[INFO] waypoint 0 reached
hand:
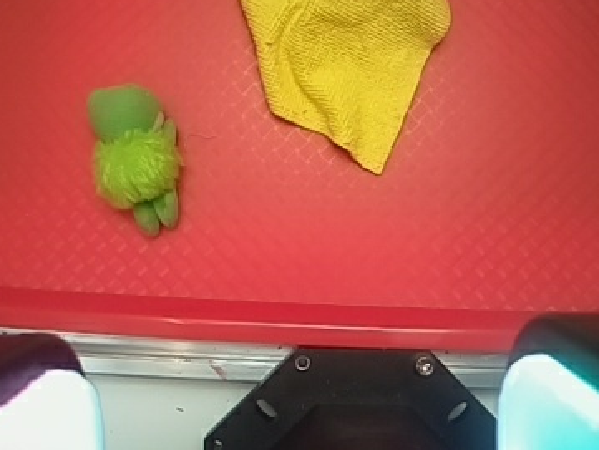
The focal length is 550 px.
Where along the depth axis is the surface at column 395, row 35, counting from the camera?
It's about 0.279 m away.
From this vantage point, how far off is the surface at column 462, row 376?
About 0.288 m.
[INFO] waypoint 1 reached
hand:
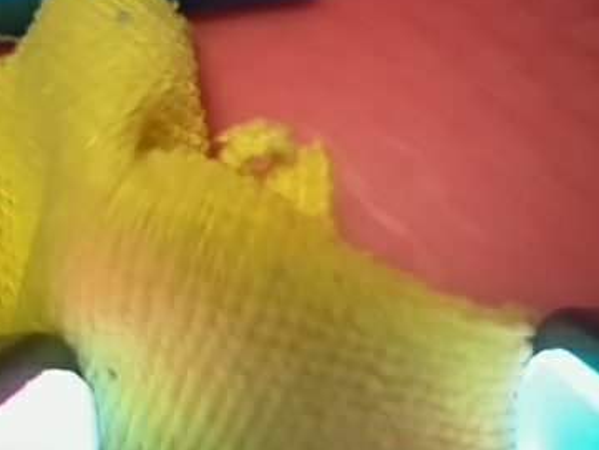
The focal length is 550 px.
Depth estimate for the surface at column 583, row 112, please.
0.083 m from the camera.
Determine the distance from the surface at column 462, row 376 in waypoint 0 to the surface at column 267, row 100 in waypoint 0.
Around 0.174 m, point to point.
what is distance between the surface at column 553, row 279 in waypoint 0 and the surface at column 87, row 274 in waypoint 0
Just about 0.246 m.
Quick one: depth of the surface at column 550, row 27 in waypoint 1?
That's 0.085 m.
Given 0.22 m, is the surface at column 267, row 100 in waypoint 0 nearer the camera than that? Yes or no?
No
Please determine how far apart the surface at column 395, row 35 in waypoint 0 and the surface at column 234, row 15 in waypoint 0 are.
About 0.088 m apart.
